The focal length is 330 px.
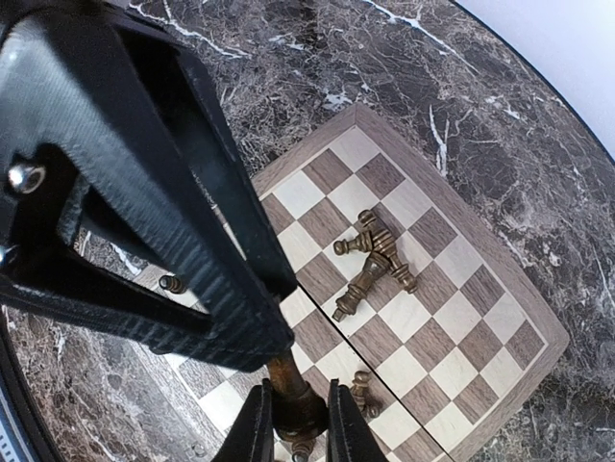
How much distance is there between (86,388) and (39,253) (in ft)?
0.940

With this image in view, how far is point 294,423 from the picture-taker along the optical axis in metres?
0.072

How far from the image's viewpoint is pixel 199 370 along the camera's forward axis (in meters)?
0.230

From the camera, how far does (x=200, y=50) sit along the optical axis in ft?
1.123

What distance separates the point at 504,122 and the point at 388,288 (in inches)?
8.75

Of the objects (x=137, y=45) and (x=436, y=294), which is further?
(x=436, y=294)

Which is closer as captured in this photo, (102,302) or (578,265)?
(102,302)

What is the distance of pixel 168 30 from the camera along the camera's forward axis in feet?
1.183

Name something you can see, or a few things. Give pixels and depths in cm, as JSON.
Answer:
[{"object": "tiny dark brown chessman", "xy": [290, 400], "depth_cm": 8.2}]

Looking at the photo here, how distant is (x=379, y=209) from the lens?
0.249m

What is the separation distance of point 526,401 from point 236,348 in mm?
292

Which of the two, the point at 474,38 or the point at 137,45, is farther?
the point at 474,38

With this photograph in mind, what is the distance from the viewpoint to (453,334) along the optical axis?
0.220 meters

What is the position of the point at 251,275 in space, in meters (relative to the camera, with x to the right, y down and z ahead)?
(-0.010, 0.009, 0.067)

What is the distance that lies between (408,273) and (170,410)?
23.0 cm

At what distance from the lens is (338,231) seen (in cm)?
24.7

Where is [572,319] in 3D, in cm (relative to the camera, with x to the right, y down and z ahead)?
(26.1, 8.3, 23.1)

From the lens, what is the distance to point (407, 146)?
261 millimetres
